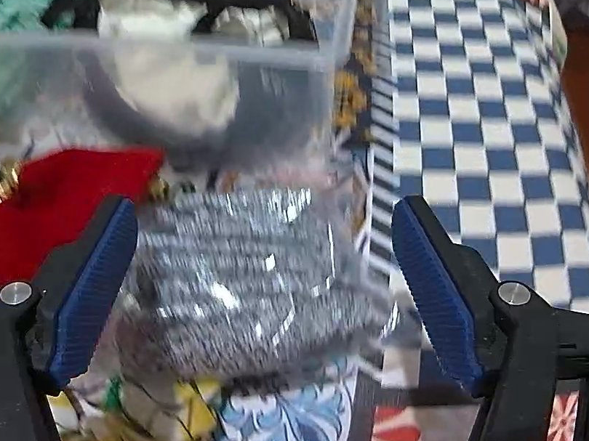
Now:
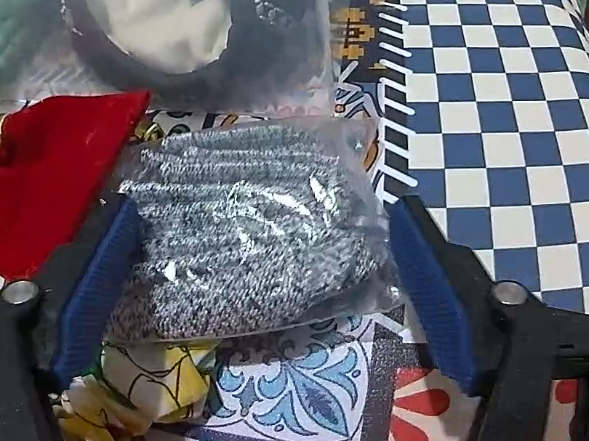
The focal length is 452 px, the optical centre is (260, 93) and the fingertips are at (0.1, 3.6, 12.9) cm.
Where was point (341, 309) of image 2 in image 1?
[330, 355]
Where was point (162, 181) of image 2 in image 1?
[175, 236]
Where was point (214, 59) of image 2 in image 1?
[220, 125]
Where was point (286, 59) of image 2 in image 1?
[286, 126]
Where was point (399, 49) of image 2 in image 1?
[389, 116]
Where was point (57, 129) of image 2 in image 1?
[70, 179]
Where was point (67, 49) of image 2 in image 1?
[74, 93]
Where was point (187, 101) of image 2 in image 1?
[190, 156]
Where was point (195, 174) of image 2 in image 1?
[206, 233]
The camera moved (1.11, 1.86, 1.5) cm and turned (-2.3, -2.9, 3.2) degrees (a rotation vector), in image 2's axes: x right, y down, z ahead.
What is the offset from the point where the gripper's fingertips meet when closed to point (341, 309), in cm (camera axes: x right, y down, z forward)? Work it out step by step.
Same point in image 1: (330, 355)
Lens distortion: too large to triangulate
Estimated depth ≈ 11.3 cm
Right of the camera ≈ 2.2 cm
Down from the camera ≈ 5.9 cm
From the fingertips = (right, down, depth) - fingertips = (2.2, 5.9, 11.3) - (0.1, 3.6, 12.9) = (2.1, 2.3, -1.6) cm
Between the fingers? maybe
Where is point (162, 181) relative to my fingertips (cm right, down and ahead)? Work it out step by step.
Same point in image 1: (175, 236)
Lens distortion: small
Corrected for the turn = (175, 236) rotated by (2.3, 2.9, -3.2) degrees = (207, 219)
Disparity in x = 207 - 162 = 45 px
Pixels from centre = 207 - 260 = -53 px
Depth = (focal length × move right - pixels from centre × move ahead) / disparity = (452 × 1.11 - (-53) × 1.5) / 45 = (501.72 - (-79.5)) / 45 = 581.22 / 45 = 12.9 cm
Right of the camera = (x - centre x) × depth / focal length = (162 - 260) × 12.9 / 452 = -2.8 cm
Down from the camera = (y - centre y) × depth / focal length = (181 - 93) × 12.9 / 452 = 2.5 cm
From the fingertips = (right, down, depth) - fingertips = (-2.8, 2.5, 12.9) - (0.1, 3.6, 12.9) = (-2.9, -1.1, 0.0) cm
Between the fingers? maybe
